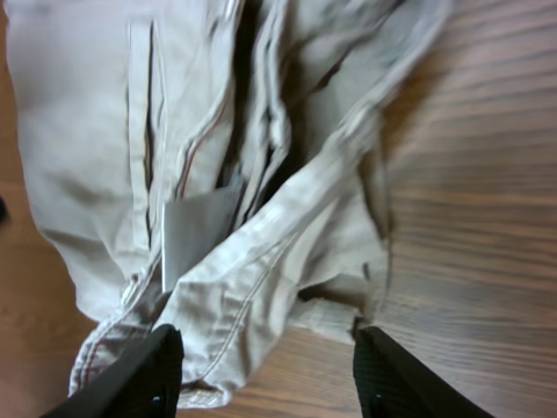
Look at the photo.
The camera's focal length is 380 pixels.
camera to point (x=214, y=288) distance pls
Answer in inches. Looking through the camera, point (x=214, y=288) is about 7.2 in away.
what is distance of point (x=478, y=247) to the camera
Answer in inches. From the lens, point (x=478, y=247) is about 8.6 in away.
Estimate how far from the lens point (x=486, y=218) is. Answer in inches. The depth of point (x=486, y=218) is 8.4 in.
